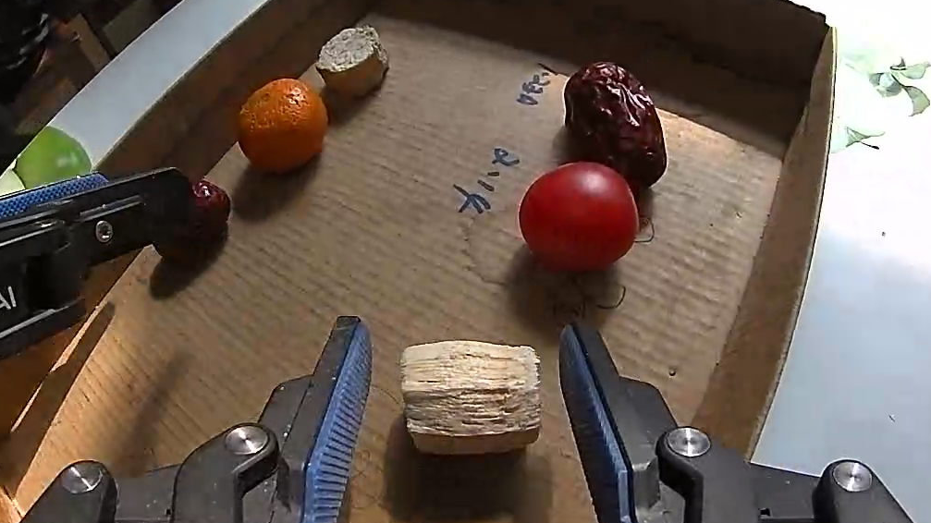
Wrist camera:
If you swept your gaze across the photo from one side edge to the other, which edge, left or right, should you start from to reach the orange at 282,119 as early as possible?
left
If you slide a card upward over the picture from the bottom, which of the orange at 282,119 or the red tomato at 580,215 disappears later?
the orange
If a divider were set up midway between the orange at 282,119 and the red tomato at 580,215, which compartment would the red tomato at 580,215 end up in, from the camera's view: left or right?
right
